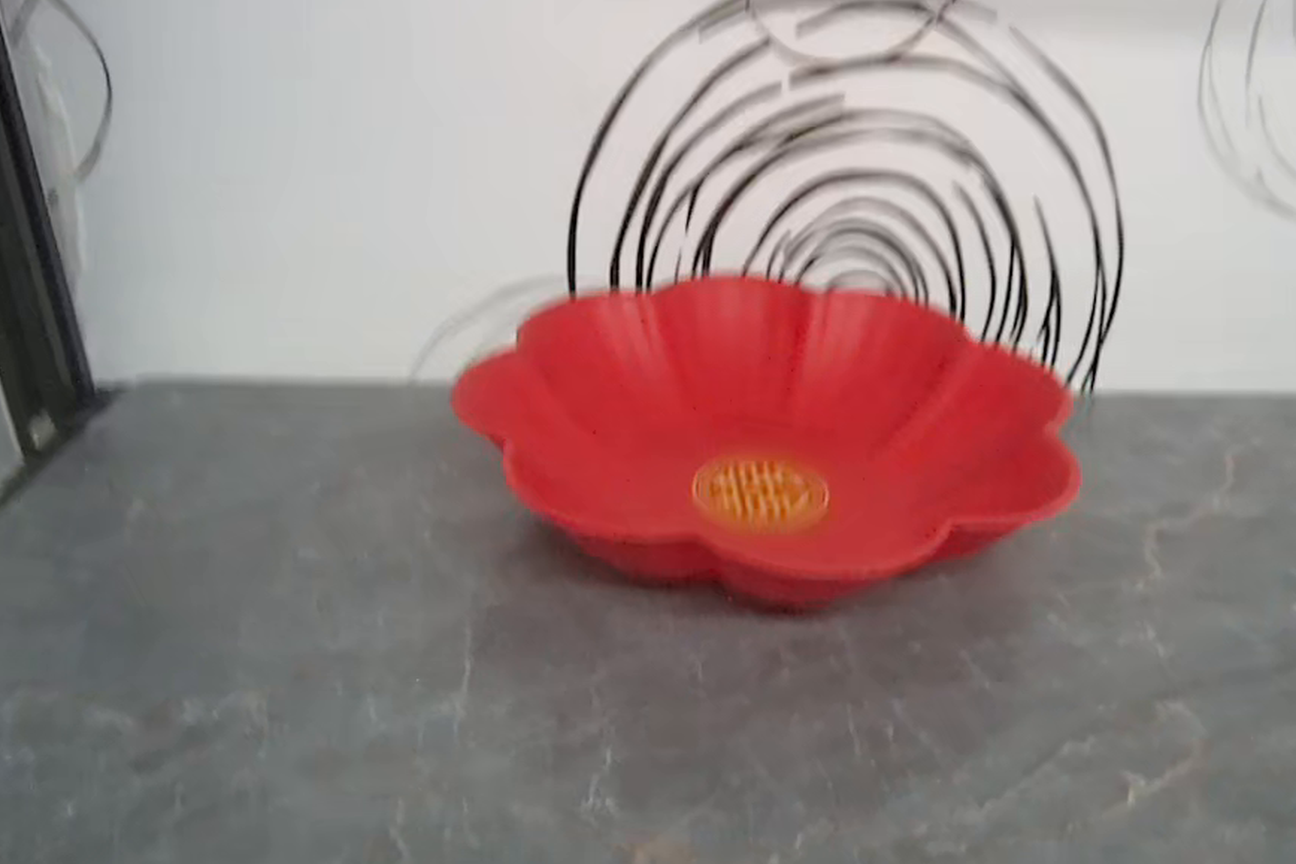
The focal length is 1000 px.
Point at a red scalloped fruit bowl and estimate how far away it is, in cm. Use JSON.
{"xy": [760, 434], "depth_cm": 48.4}
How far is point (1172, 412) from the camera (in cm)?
52.9
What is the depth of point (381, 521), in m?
0.41
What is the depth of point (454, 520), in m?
0.41
